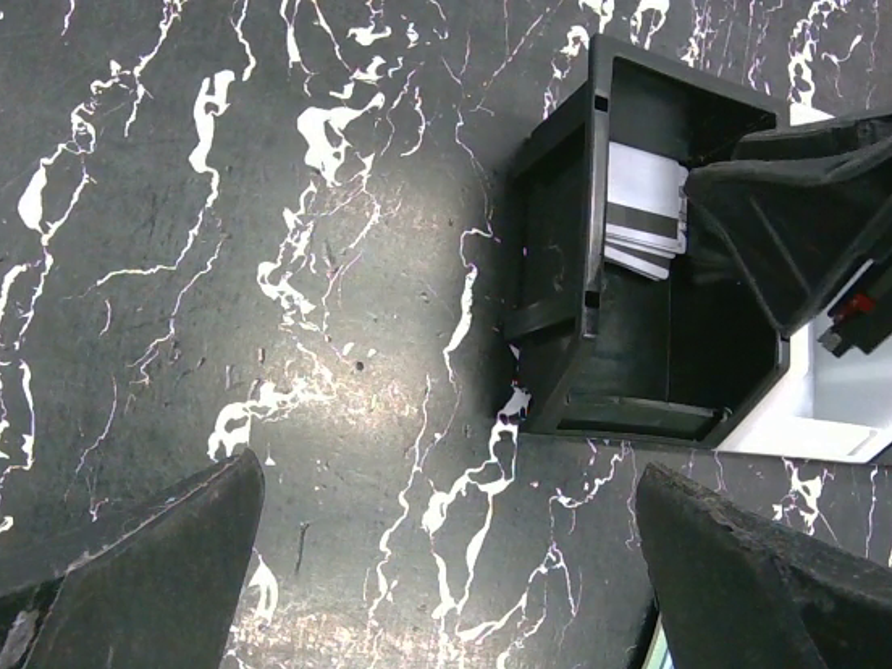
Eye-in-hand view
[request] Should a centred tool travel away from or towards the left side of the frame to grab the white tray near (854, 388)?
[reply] away from
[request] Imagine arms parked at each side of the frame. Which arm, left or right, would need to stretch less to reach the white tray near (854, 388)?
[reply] right
